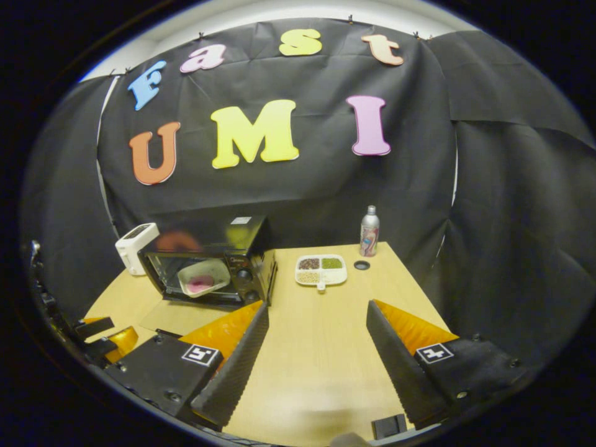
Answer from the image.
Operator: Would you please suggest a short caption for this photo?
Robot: Gripper facing a tabletop kitchen setup
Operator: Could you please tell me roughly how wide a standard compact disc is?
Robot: A standard compact disc is about 12 centimetres across.
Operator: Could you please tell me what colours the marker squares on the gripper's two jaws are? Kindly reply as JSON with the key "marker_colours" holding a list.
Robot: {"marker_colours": ["black", "white"]}
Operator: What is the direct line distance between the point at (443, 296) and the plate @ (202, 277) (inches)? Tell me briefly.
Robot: 43.8 inches or so.
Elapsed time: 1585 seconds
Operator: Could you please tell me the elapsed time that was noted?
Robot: 1585 seconds
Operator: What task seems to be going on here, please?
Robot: Possibly a robot food-heating task
